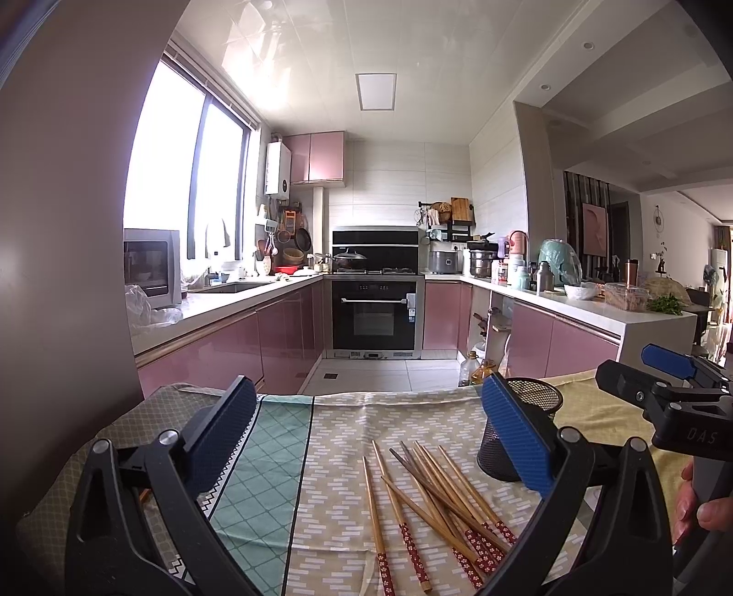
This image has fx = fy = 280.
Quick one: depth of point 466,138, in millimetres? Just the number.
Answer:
2598
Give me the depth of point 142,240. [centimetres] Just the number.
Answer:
61.8
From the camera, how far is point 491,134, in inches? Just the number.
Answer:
83.2
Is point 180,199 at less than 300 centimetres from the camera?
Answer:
Yes
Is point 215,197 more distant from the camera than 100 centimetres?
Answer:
Yes
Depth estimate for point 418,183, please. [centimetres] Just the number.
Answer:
289.1
